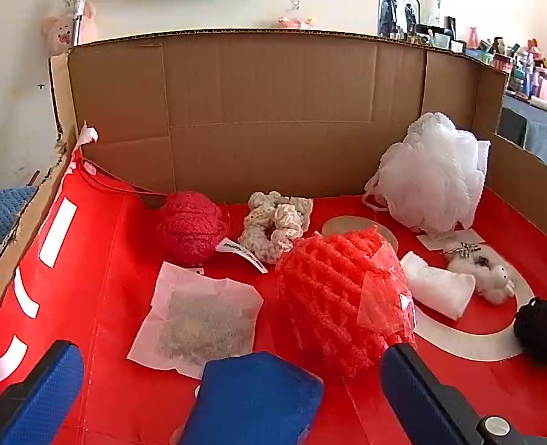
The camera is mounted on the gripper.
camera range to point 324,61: 26.2 cm
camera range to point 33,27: 91.9 cm
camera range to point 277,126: 27.9 cm
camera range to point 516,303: 21.5 cm
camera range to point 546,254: 23.9 cm
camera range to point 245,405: 13.2 cm
